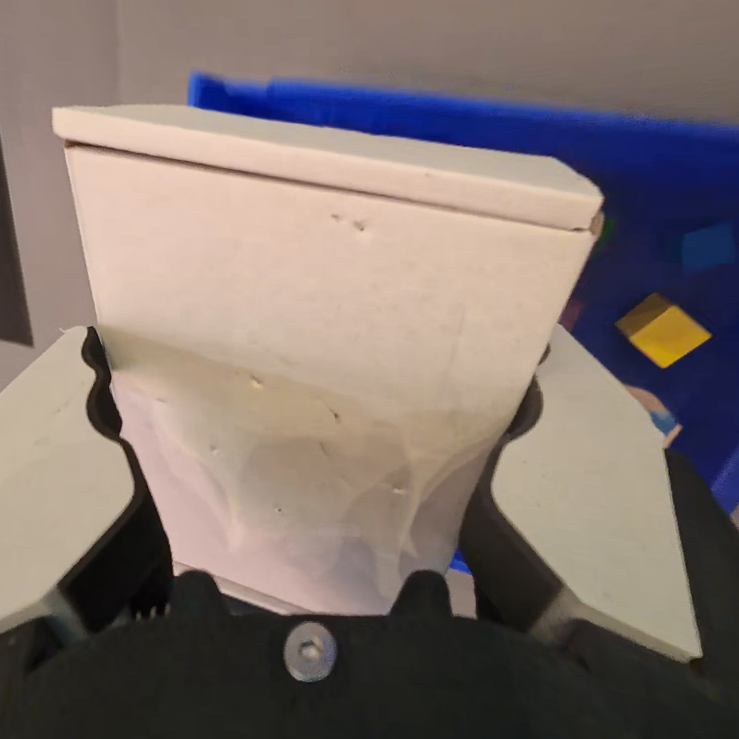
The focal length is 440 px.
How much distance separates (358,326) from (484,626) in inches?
2.26

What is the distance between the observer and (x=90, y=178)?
84 millimetres

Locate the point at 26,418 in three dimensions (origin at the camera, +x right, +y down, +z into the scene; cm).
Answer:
(-6.7, 0.9, 7.8)

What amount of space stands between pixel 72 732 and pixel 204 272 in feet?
0.252

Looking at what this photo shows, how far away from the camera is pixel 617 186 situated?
24.7cm

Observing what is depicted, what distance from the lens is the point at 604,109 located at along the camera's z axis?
0.769ft

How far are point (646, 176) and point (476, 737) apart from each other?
0.881 ft

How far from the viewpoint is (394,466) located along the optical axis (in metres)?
0.113

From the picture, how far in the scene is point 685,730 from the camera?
53 mm

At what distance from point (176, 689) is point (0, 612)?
2.8 centimetres

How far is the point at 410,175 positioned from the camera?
7.6 centimetres

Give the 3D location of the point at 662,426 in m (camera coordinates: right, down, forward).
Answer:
(0.153, 0.028, 0.260)

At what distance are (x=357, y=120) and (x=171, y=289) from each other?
12.7 cm

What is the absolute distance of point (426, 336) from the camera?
9.3 cm

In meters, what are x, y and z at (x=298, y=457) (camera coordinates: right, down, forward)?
(-0.020, 0.023, 0.116)

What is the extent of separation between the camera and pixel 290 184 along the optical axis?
0.080 meters

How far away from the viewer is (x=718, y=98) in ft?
0.745
